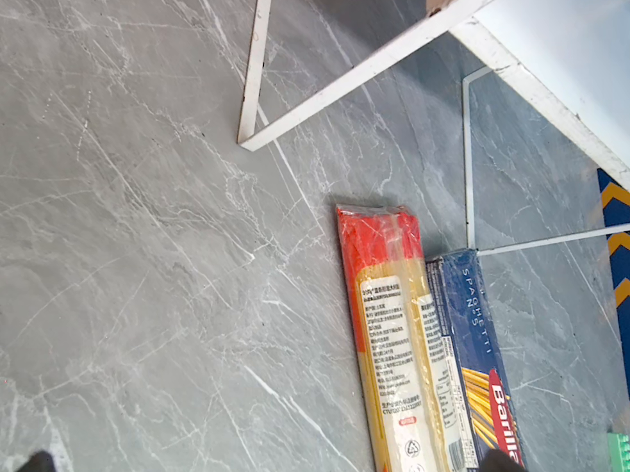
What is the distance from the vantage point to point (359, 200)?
0.369 metres

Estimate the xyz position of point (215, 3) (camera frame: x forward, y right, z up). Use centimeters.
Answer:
(30.6, -7.3, 15.8)

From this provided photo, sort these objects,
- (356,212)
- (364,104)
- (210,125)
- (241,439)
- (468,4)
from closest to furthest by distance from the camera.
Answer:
(468,4) → (241,439) → (210,125) → (356,212) → (364,104)

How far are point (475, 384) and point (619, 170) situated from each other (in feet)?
0.586

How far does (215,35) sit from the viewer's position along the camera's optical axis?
301mm

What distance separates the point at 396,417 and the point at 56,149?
27.3 centimetres

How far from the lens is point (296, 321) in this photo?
302 mm

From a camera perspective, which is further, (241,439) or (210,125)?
(210,125)

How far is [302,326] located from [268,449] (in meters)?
0.077

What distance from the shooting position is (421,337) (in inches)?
13.32

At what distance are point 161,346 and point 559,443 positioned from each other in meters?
0.488

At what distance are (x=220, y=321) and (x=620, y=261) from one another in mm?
785

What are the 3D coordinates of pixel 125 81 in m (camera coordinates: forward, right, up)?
(0.249, -0.116, 0.088)

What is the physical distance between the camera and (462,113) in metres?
0.516

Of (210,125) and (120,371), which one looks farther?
(210,125)

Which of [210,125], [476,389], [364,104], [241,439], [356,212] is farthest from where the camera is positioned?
[364,104]

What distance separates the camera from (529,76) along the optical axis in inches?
8.64

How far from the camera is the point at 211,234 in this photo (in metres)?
0.270

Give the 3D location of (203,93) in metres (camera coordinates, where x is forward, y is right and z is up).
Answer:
(0.285, -0.077, 0.091)

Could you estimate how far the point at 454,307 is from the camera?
0.370m

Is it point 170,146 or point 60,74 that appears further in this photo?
point 170,146

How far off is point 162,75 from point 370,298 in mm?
204

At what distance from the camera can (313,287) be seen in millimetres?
318
